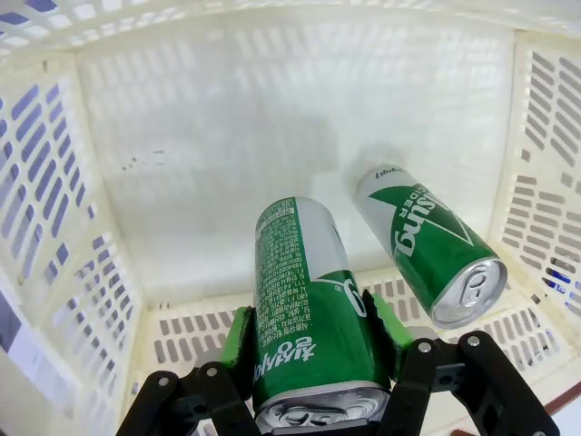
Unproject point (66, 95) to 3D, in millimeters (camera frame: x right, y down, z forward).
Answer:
(-149, -85, 172)

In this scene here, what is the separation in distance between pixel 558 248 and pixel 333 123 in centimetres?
22.0

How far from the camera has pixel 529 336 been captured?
0.698 feet

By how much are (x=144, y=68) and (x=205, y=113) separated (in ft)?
0.18

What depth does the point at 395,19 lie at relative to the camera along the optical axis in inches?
7.74

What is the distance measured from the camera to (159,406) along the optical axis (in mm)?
84

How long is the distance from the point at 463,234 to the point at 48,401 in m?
0.24

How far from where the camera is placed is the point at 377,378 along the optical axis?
94 mm

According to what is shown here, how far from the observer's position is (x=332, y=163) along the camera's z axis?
248 mm

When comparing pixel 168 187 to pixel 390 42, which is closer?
pixel 390 42

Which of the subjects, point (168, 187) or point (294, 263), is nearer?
point (294, 263)

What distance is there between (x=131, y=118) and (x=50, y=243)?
104 mm

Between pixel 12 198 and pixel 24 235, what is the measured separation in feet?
0.07

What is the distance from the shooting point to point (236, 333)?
0.12 metres

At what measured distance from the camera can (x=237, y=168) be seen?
0.24 m

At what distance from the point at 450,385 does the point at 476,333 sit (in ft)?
0.06

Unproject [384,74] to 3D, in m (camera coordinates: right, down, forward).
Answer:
(0.068, -0.109, 0.218)

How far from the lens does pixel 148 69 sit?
7.51 inches

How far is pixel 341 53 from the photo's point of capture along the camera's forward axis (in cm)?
20.6

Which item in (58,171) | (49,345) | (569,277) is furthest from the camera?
(569,277)

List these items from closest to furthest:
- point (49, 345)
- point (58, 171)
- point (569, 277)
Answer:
1. point (49, 345)
2. point (58, 171)
3. point (569, 277)

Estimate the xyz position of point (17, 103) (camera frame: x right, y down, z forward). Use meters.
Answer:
(-0.140, -0.062, 0.119)

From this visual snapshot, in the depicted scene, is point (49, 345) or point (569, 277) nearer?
point (49, 345)
